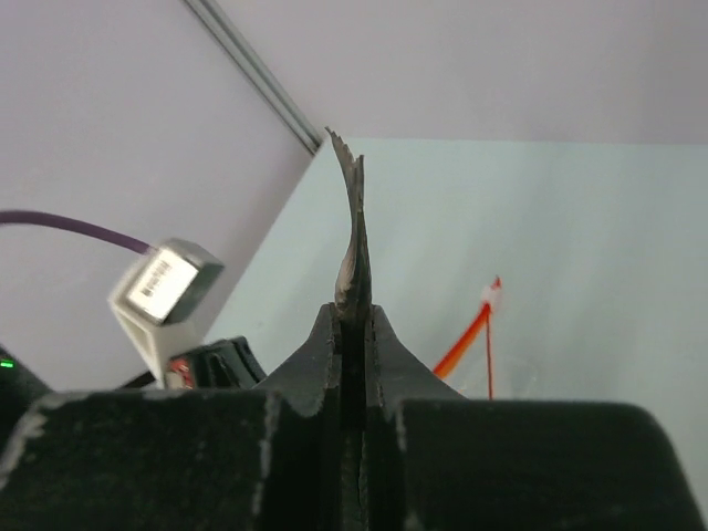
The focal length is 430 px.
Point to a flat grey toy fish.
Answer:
(354, 221)

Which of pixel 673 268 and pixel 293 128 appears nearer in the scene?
pixel 673 268

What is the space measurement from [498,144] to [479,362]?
0.32 metres

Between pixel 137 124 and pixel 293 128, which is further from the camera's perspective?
pixel 293 128

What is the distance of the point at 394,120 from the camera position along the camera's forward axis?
679 mm

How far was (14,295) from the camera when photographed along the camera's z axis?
545 millimetres

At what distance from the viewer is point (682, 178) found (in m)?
0.46

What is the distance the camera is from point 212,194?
720mm

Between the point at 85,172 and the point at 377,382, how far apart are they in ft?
2.09

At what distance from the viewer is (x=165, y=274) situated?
22.9 cm

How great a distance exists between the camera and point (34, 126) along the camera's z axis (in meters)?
0.53

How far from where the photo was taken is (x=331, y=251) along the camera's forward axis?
69.0 centimetres

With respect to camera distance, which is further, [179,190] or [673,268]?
[179,190]

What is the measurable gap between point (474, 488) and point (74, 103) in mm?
686

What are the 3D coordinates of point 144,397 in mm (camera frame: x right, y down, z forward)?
(-17, 10, 35)

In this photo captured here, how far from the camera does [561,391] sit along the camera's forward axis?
0.42m

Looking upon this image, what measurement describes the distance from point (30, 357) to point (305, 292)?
0.38m

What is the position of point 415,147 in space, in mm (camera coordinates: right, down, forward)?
(92, -198, 707)
